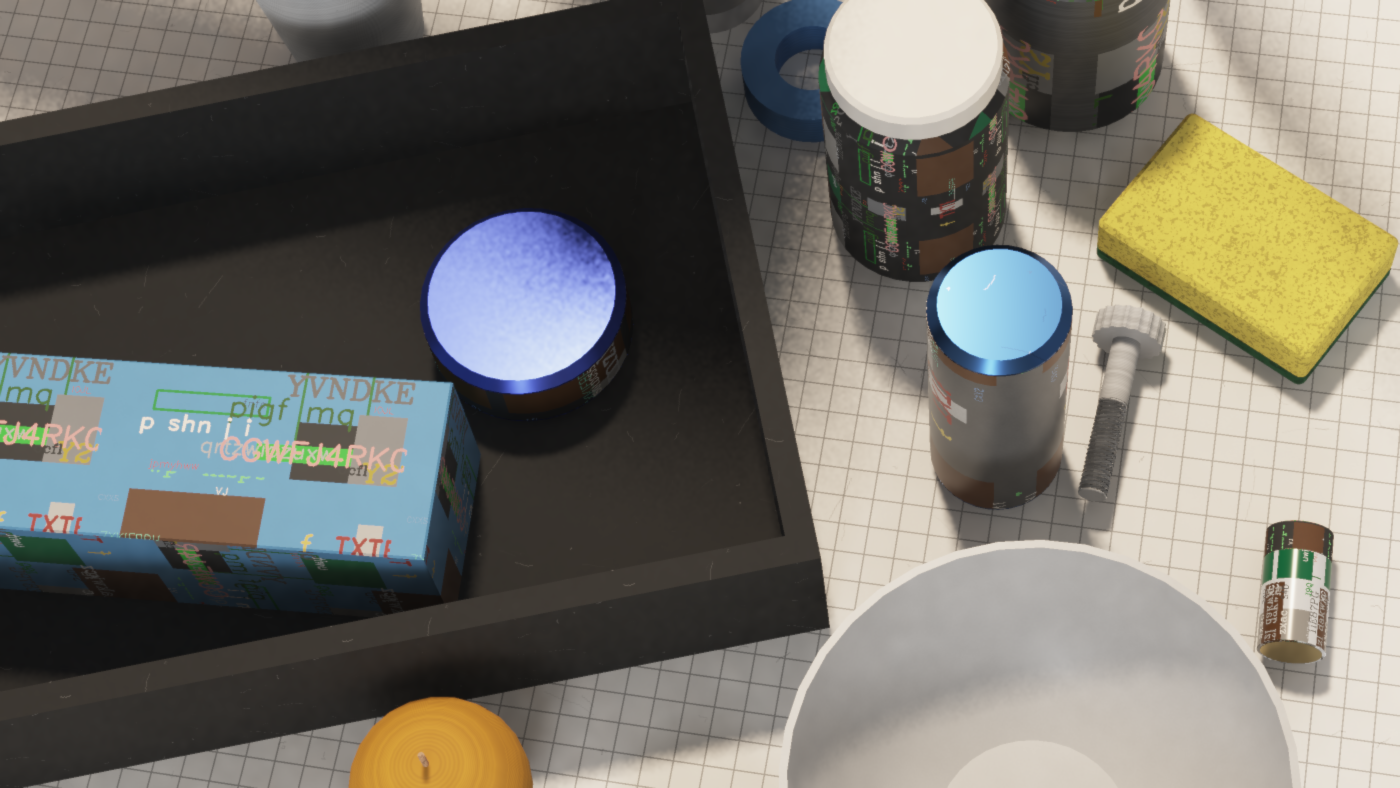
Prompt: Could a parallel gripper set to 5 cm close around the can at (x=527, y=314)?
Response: No.

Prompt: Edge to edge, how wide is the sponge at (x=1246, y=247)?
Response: 7.1 cm.

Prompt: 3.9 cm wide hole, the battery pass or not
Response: Yes.

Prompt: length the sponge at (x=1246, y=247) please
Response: 10.5 cm.

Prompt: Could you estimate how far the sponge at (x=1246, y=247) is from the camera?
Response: 113.0 cm.

